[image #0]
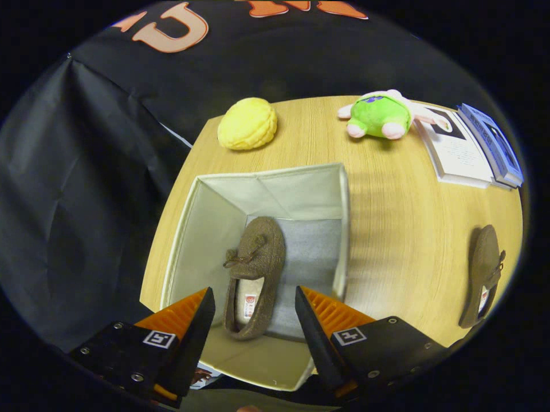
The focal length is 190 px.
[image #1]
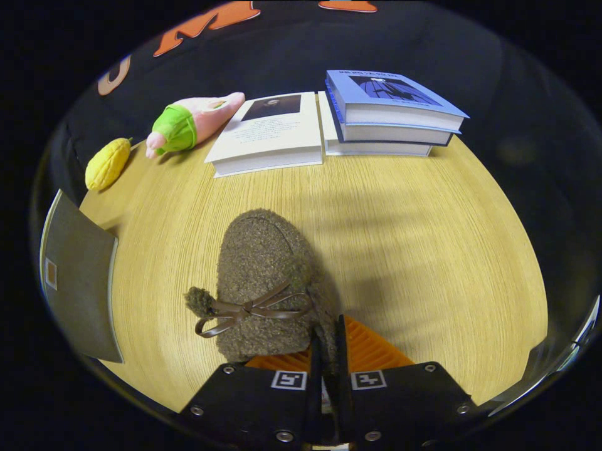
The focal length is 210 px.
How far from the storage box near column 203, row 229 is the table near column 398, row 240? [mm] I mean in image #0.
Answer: 313
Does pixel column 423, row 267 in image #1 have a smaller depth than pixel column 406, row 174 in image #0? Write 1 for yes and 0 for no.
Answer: 1
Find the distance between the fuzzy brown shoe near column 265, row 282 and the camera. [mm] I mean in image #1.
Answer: 125
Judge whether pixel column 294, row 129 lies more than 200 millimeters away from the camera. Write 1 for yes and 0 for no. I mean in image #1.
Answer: 1
